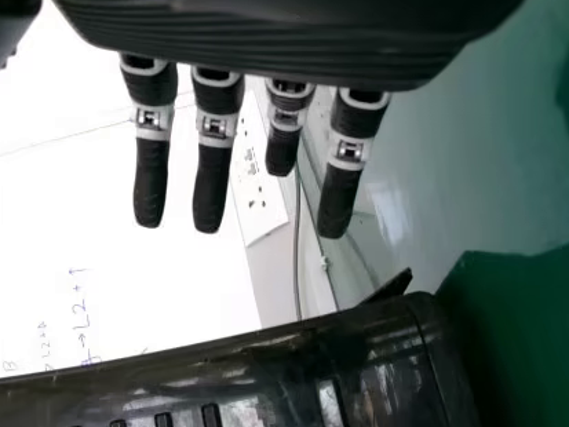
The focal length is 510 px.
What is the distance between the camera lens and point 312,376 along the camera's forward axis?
187 mm

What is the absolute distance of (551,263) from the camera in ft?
0.43

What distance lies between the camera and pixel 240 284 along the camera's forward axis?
0.74m

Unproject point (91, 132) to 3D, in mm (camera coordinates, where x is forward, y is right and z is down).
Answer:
(915, -370, -152)

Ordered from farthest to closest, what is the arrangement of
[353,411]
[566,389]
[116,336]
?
[116,336] → [353,411] → [566,389]

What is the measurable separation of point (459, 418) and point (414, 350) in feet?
0.10

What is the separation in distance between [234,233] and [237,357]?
54.8 cm

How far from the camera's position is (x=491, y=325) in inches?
7.09

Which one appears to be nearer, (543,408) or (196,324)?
(543,408)

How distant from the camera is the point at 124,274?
764 mm

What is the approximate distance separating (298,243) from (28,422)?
490 millimetres

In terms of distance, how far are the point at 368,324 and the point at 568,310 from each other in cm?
8.5

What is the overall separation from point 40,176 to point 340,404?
0.85m

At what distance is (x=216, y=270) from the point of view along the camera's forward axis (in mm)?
749

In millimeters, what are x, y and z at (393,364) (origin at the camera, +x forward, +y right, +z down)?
(186, 42, 58)

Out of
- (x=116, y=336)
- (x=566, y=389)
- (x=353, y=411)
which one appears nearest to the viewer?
(x=566, y=389)

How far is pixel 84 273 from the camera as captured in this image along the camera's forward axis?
0.77 metres

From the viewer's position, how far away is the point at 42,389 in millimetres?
185

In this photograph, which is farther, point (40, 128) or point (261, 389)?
point (40, 128)

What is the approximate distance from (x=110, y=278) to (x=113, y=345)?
4.23 inches

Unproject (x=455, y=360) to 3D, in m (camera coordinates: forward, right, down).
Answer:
(0.183, 0.065, 0.057)

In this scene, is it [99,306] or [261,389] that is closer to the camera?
[261,389]

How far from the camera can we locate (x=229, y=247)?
0.75 meters
